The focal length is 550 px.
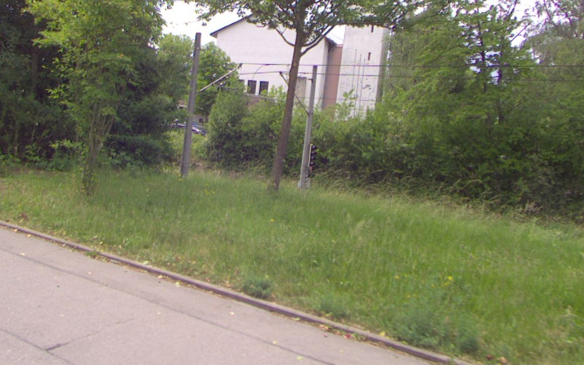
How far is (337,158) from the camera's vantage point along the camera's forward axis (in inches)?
1324

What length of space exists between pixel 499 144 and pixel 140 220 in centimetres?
2522

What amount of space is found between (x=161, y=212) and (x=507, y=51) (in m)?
24.0

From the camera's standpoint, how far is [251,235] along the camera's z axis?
661cm

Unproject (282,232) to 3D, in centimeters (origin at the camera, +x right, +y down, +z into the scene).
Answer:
(-14, 60, 699)

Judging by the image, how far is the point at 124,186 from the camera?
9.98 meters

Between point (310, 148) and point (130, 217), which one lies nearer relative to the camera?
point (130, 217)

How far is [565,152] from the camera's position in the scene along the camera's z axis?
2790 cm

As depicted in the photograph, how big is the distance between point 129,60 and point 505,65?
24062mm

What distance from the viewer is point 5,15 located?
1550 centimetres

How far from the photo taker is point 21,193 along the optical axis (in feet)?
26.1

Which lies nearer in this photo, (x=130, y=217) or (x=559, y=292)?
(x=559, y=292)

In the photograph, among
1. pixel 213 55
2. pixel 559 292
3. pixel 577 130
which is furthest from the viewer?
pixel 213 55

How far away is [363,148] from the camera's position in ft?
105

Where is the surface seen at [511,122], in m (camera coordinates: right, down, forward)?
(10.62, -2.89, 28.16)

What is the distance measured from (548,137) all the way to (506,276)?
77.0 feet

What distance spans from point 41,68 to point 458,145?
834 inches

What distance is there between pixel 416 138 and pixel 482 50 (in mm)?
5396

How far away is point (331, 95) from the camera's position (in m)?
67.6

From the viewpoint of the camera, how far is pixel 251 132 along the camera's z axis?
3669 centimetres

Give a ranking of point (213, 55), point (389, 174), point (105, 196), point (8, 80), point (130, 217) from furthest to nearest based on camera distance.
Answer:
point (213, 55)
point (389, 174)
point (8, 80)
point (105, 196)
point (130, 217)

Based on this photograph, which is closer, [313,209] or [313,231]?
[313,231]

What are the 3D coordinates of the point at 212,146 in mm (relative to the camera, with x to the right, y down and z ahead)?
(-5651, -2432, 38288)
